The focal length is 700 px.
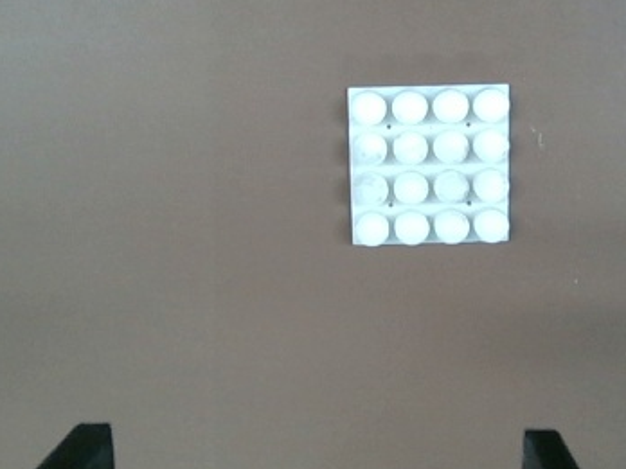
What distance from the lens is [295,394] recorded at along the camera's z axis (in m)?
0.603

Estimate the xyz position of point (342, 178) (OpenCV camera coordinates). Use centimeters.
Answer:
(2.5, -4.5, 56.1)

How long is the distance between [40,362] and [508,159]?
42.5cm

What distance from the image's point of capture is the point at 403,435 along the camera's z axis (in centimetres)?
60.3

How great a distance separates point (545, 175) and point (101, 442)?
0.464m

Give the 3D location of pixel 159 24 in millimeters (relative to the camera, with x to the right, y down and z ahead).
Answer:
(-120, -165, 546)

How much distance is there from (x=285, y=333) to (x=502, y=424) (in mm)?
202

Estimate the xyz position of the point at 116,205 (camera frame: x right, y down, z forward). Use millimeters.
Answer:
(-159, -24, 580)

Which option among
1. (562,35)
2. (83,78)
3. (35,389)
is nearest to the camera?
(562,35)

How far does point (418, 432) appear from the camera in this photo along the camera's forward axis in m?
0.602

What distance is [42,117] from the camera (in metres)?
0.569

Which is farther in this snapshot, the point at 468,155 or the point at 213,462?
the point at 213,462

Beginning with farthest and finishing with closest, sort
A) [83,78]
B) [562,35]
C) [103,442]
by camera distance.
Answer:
1. [83,78]
2. [562,35]
3. [103,442]

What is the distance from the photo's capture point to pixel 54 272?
1.955 ft

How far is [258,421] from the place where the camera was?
2.002 ft

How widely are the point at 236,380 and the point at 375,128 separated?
0.242m

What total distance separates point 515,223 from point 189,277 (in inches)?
10.67

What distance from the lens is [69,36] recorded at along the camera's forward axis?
1.817 feet

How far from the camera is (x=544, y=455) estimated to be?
0.133 meters

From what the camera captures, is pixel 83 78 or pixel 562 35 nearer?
pixel 562 35

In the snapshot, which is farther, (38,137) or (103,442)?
(38,137)

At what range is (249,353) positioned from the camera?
0.598 metres

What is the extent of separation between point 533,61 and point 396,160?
0.437 feet
